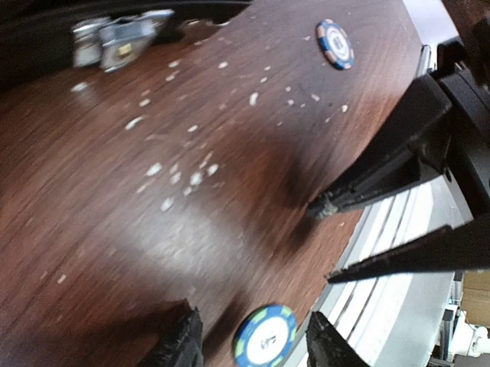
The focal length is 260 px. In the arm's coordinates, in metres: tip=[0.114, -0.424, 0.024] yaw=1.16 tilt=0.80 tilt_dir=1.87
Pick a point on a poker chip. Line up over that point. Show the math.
Poker chip: pixel (264, 338)
Going straight down, the gripper lands at: (231, 311)
Offset right in the image ≈ 0.017 m
Offset up in the image ≈ -0.019 m
Image right, in the arm's axes = (cos(yaw), sin(yaw)) = (cos(1.16), sin(1.16)) = (0.399, 0.917)
Image up, in the arm's axes = (-sin(yaw), cos(yaw)) = (-0.917, 0.399)
Move = offset right × image right + offset up × image up = 0.017 × (0.399, 0.917) + (-0.019) × (-0.917, 0.399) = (0.024, 0.008) m
Goal = tip + move = (0.114, -0.424) + (0.024, 0.008) = (0.138, -0.416) m
Distance to move = √(0.024² + 0.008²) = 0.025 m
Already lined up (within 0.02 m)? 0.025 ≥ 0.02, so no
